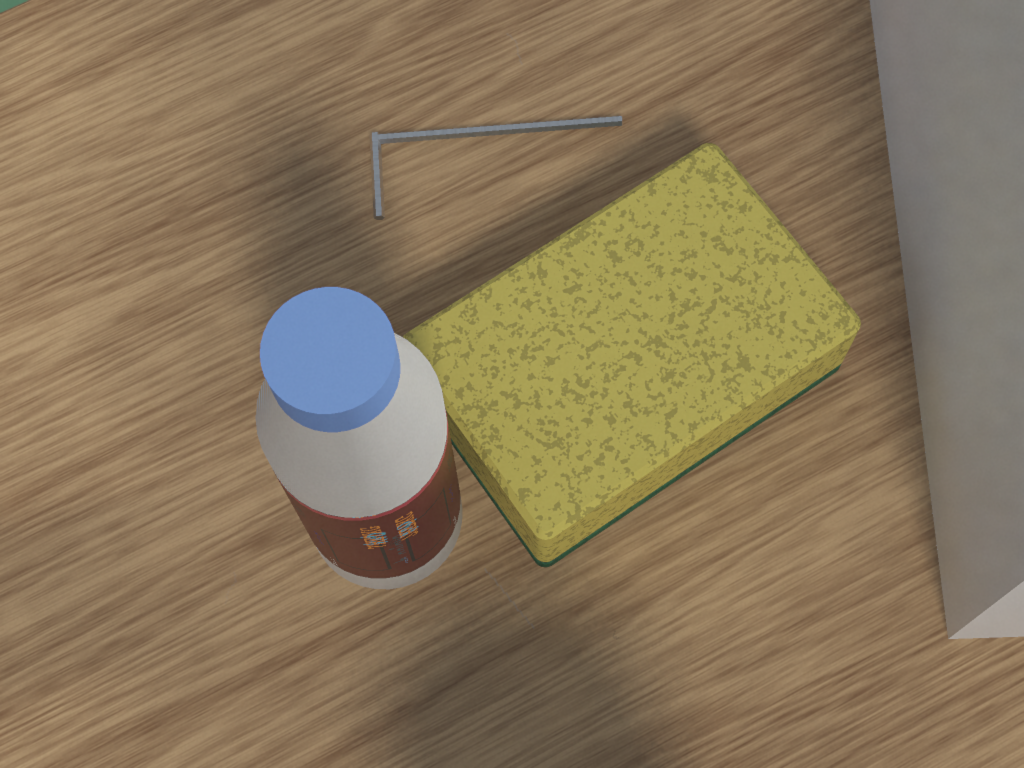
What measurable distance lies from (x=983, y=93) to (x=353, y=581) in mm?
224

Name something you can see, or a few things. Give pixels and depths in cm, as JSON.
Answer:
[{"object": "hex key", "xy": [465, 133], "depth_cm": 52.3}]

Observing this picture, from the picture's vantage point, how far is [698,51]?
536 mm

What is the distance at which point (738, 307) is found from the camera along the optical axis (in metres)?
0.464

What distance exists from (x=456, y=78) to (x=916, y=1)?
15.1cm

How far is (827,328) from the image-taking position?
0.462m

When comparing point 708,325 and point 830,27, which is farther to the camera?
point 830,27

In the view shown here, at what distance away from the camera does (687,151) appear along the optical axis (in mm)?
523

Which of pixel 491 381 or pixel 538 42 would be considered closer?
pixel 491 381

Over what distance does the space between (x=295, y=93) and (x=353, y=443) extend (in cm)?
20.3

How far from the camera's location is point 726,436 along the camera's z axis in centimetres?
47.4

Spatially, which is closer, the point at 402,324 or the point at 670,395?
the point at 670,395

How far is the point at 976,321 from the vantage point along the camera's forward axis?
428 millimetres

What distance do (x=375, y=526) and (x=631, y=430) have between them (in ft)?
0.281

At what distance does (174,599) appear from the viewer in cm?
47.6

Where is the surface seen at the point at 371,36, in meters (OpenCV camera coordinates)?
(-0.048, -0.118, 0.540)

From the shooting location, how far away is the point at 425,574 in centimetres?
47.4

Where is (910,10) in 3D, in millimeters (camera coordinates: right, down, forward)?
(122, -114, 486)
